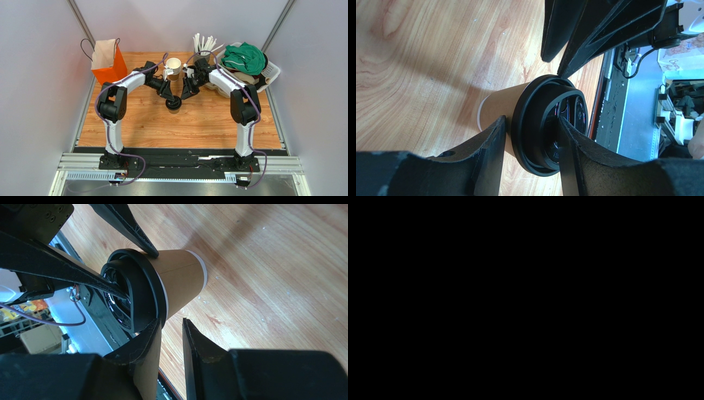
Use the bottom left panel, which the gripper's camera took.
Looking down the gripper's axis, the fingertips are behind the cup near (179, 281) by 39 mm.
